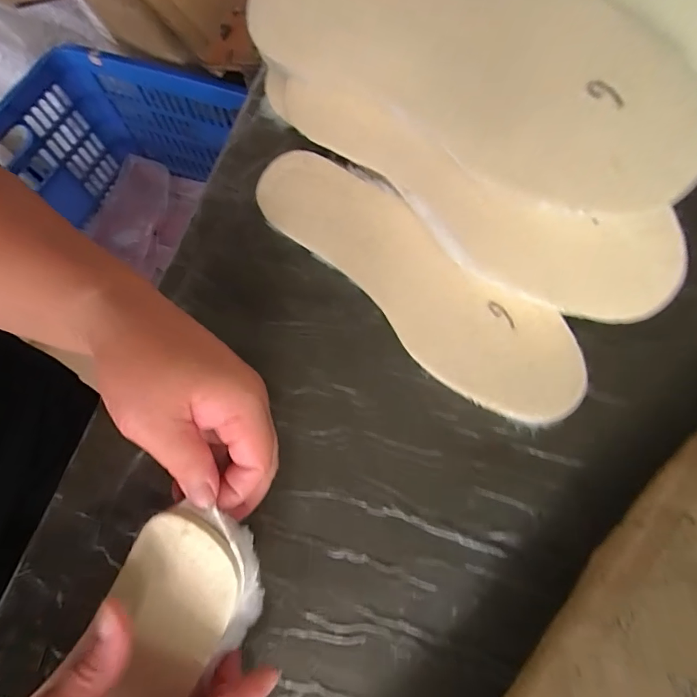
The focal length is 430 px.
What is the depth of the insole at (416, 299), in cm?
30.7
